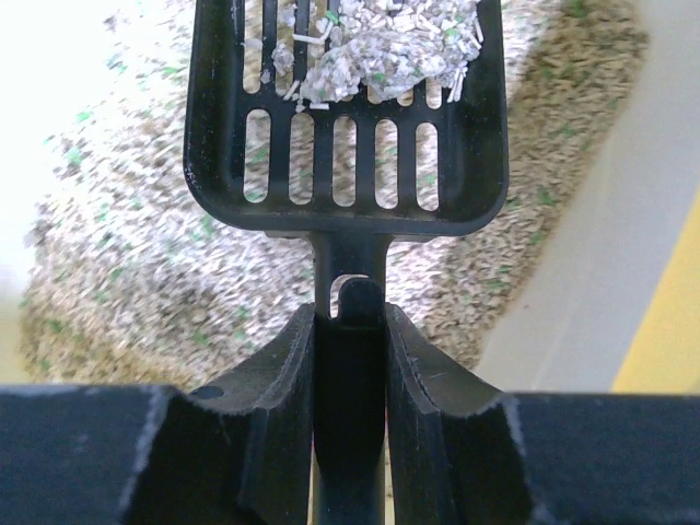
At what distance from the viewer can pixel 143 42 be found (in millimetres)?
194

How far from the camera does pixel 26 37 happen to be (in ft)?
0.62

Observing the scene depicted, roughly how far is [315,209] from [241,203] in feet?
0.08

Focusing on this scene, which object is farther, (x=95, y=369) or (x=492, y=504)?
(x=95, y=369)

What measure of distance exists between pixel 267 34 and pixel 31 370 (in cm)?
19.9

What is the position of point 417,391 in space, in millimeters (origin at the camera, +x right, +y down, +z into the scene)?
(11, 23, 77)

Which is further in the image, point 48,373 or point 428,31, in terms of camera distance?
point 48,373

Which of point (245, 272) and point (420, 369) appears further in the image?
point (245, 272)

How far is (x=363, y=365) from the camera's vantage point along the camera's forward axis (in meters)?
0.12

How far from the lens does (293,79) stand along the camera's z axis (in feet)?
0.50

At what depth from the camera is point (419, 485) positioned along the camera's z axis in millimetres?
67

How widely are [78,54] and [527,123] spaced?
0.21m

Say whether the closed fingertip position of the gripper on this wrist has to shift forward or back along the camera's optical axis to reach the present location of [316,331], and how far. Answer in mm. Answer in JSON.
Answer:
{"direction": "back", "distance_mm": 23}

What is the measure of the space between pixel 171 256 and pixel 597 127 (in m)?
0.21

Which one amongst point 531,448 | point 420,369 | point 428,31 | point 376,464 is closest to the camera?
point 531,448

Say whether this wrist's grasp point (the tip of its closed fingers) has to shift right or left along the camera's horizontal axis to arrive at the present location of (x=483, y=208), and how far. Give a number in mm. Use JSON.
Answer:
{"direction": "right", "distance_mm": 43}

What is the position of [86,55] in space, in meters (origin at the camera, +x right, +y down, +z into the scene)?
(-0.125, -0.098, 0.197)

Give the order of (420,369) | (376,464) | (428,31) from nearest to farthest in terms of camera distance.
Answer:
(420,369)
(376,464)
(428,31)

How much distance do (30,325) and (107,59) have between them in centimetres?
13.6

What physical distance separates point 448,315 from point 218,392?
0.539 feet

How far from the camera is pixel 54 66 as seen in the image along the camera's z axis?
0.633ft

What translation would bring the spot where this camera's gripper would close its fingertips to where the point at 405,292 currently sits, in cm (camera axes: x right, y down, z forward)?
(2.6, -0.3, 6.3)

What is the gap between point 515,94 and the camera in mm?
203

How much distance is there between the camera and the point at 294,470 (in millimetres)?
83

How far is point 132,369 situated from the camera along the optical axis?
8.15 inches

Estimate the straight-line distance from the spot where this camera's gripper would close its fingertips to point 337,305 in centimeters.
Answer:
2.4

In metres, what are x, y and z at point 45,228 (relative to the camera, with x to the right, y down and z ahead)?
(-0.148, -0.018, 0.202)
